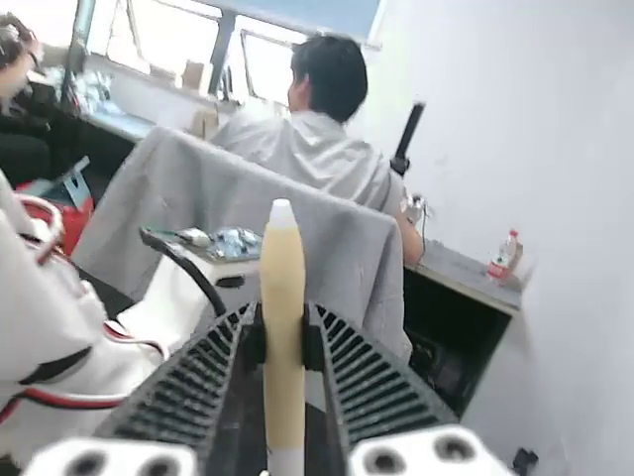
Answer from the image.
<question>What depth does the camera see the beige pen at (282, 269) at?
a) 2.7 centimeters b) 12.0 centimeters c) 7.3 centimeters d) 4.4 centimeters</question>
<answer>b</answer>
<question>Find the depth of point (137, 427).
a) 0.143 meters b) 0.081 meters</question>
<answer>b</answer>
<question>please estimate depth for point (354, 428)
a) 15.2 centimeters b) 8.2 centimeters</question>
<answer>b</answer>
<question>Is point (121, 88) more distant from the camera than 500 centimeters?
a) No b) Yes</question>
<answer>a</answer>
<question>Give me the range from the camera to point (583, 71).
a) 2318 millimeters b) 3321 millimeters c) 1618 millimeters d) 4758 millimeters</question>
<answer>c</answer>
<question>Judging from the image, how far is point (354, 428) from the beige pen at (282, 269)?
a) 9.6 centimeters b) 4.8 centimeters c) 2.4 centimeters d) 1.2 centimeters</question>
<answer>b</answer>
